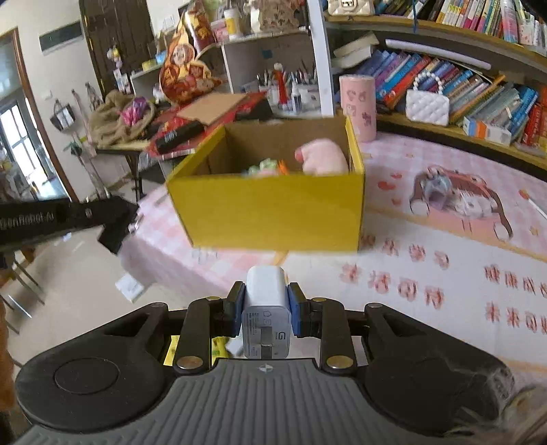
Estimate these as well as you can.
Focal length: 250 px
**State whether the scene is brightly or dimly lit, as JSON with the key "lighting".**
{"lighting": "bright"}

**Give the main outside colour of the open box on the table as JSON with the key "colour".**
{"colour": "yellow"}

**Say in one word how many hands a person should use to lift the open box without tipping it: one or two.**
Two

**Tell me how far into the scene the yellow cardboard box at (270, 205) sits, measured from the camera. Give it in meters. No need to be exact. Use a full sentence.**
Relative to the camera, the yellow cardboard box at (270, 205) sits at a depth of 0.30 m.

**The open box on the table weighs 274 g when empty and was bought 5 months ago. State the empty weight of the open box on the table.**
The open box weighs 274 g when empty.

